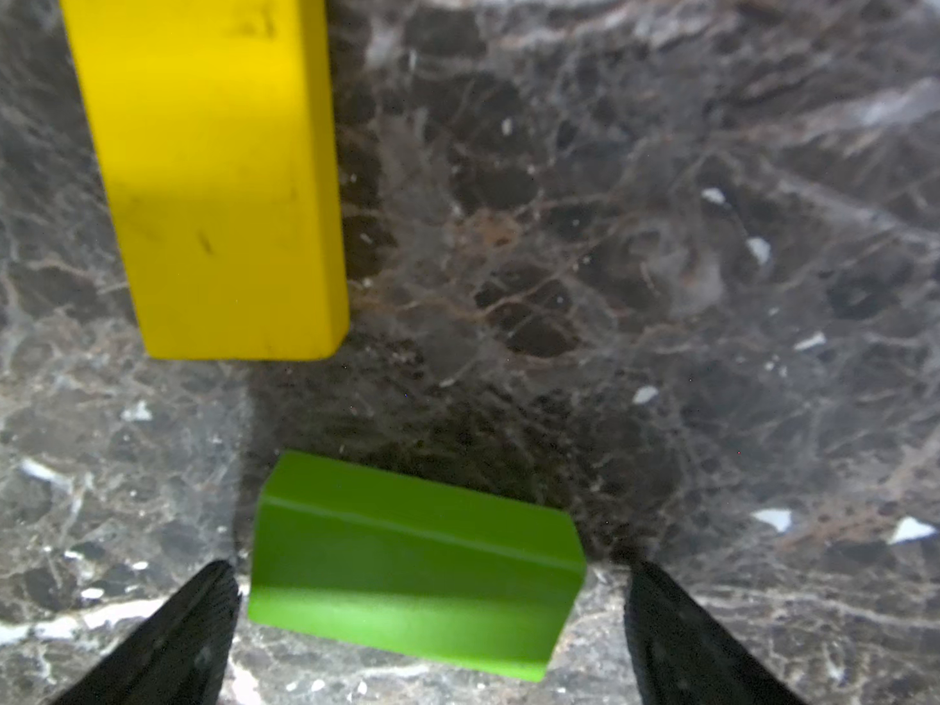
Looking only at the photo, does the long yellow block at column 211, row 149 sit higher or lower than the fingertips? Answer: higher
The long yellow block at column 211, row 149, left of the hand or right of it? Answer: left
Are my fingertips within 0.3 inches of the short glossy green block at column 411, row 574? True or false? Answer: false
